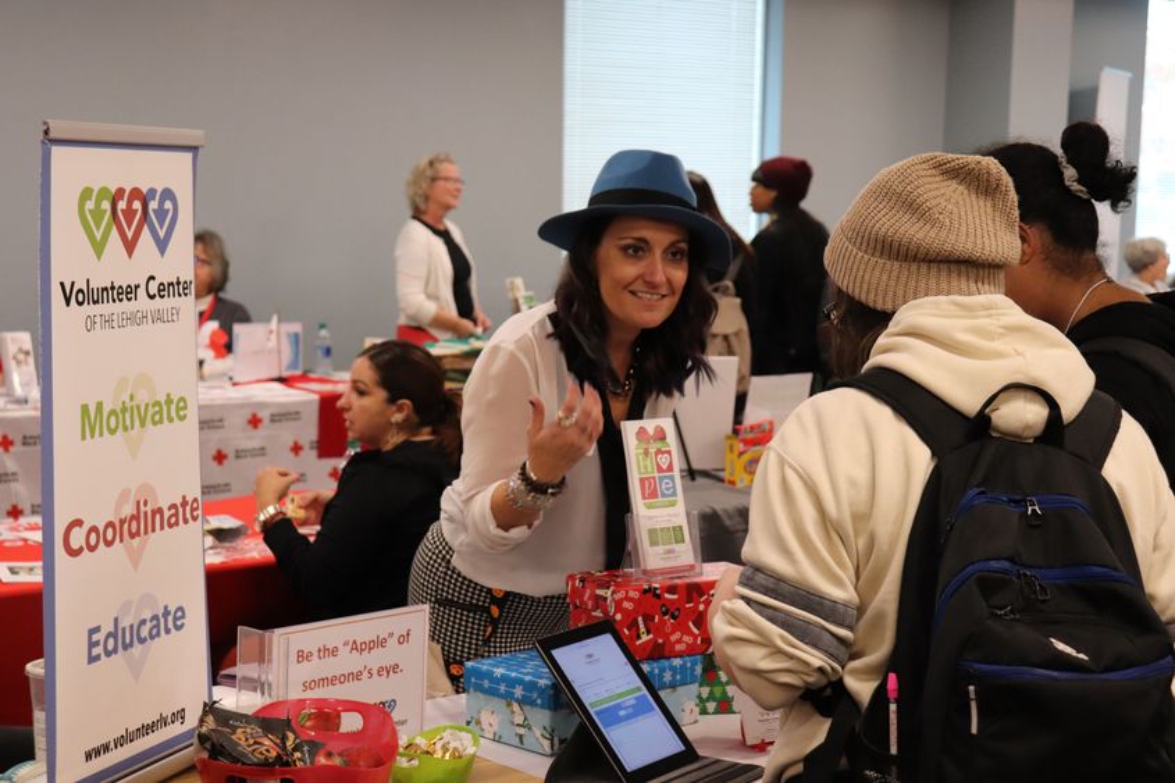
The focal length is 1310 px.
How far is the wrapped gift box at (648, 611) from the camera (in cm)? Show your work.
Edge pixels: (569, 576), (731, 564)
Actual span: about 24.3 cm
Span in pixels = sqrt((731 - 569)^2 + (576 - 564)^2) = 162 px
Depth = focal length * actual span / span in pixels = 1310 * 24.3 / 162 = 196.5 cm
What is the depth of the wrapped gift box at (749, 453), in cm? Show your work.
Edge pixels: (767, 419), (737, 487)
Actual span: about 22.1 cm
Span in pixels = sqrt((767 - 737)^2 + (487 - 419)^2) = 74 px
Depth = focal length * actual span / span in pixels = 1310 * 22.1 / 74 = 391.2 cm
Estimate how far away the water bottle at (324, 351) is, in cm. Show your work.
Edge pixels: (323, 321), (323, 375)
Actual span: about 27.6 cm
Span in pixels = 375 - 321 = 54 px
Depth = focal length * actual span / span in pixels = 1310 * 27.6 / 54 = 669.6 cm
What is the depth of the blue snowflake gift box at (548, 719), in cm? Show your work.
Edge pixels: (465, 700), (698, 709)
Actual span: about 33.0 cm
Span in pixels = sqrt((698 - 465)^2 + (709 - 700)^2) = 233 px
Depth = focal length * actual span / span in pixels = 1310 * 33.0 / 233 = 185.5 cm
